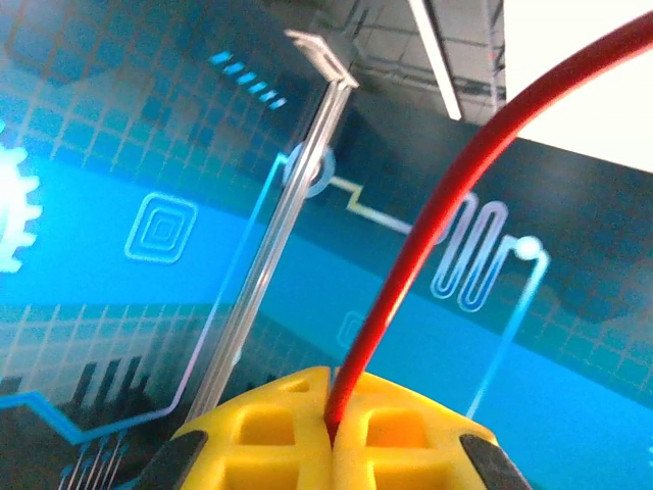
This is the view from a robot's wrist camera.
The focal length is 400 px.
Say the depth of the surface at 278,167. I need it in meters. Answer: 0.82 meters
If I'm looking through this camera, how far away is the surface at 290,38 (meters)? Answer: 0.71 meters
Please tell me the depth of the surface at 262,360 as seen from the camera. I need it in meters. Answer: 0.88 meters
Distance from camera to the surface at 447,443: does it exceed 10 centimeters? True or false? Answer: false
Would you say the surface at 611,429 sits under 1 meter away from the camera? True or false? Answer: true
